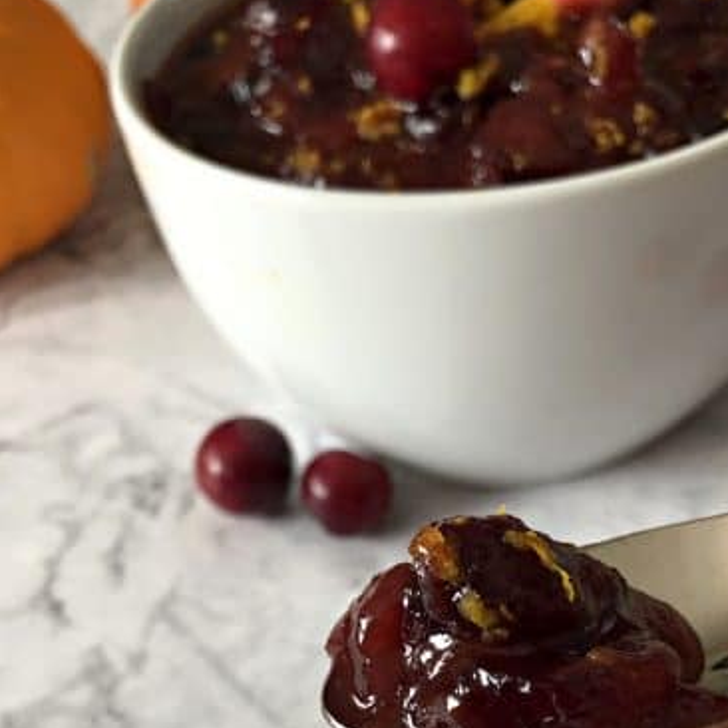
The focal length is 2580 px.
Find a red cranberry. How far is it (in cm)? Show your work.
Pixel: (245, 466)
Edges: (203, 438), (287, 496)
Size in the image = √((287 - 203)² + (496 - 438)²) = 102 px
Physical size ≈ 1.5 cm
Distance = focal length × physical size / size in the image = 2580 × 1.5 / 102 = 37.9 cm
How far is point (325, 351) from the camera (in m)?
0.358
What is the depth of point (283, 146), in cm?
35.7
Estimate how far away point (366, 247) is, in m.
0.337
